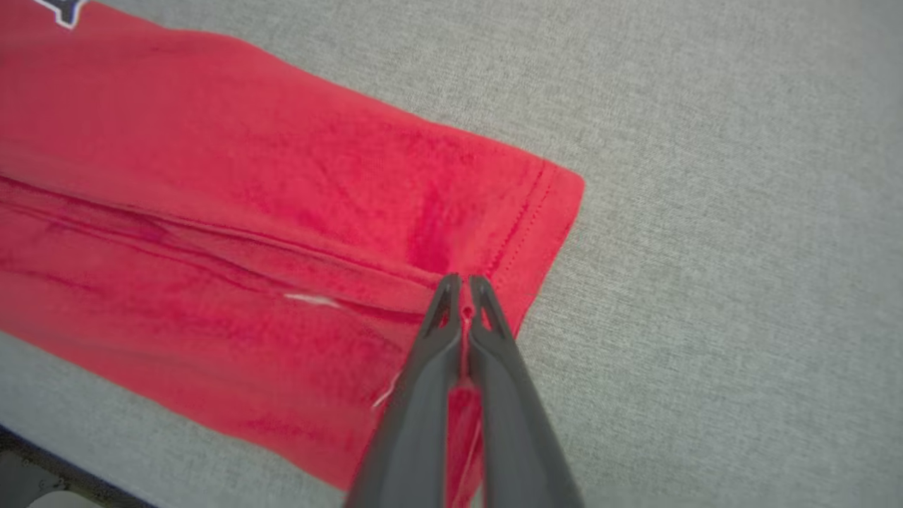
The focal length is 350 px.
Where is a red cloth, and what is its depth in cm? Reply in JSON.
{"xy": [221, 185], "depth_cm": 13.2}
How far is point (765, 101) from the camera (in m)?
0.15
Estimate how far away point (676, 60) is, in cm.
15.5
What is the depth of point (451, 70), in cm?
14.9
